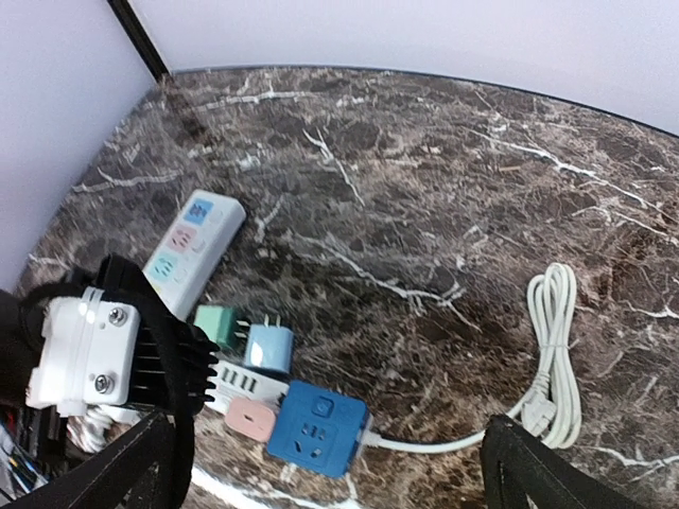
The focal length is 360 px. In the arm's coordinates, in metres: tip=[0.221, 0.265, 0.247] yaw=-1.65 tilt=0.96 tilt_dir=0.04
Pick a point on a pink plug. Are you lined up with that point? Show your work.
Pink plug: pixel (250, 418)
Going straight down, the gripper lands at: (377, 439)
Gap right in the picture: about -0.094 m
Gap up in the picture: about 0.016 m
Picture right, in the arm's axes = (cos(yaw), sin(yaw)) = (cos(-1.65), sin(-1.65)) = (-0.079, -0.997)
Picture up, in the arm's axes = (-sin(yaw), cos(yaw)) = (0.997, -0.079)
Move = gap right * picture right + gap up * picture up = -0.094 * (-0.079, -0.997) + 0.016 * (0.997, -0.079) = (0.023, 0.092) m
Target = tip + move = (0.221, 0.265) + (0.023, 0.092) = (0.244, 0.357) m
Length of the move = sqrt(0.023^2 + 0.092^2) = 0.095 m
Lined up (within 0.02 m)? 0.095 >= 0.02, so no
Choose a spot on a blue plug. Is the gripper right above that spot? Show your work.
Blue plug: pixel (321, 423)
Going straight down, the gripper lands at: (377, 439)
Gap right in the picture: about -0.034 m
Gap up in the picture: about 0.012 m
Picture right, in the arm's axes = (cos(yaw), sin(yaw)) = (cos(-1.65), sin(-1.65)) = (-0.079, -0.997)
Picture up, in the arm's axes = (-sin(yaw), cos(yaw)) = (0.997, -0.079)
Move = gap right * picture right + gap up * picture up = -0.034 * (-0.079, -0.997) + 0.012 * (0.997, -0.079) = (0.015, 0.033) m
Target = tip + move = (0.221, 0.265) + (0.015, 0.033) = (0.236, 0.298) m
Length of the move = sqrt(0.015^2 + 0.033^2) = 0.036 m
Lined up (within 0.02 m)? 0.036 >= 0.02, so no
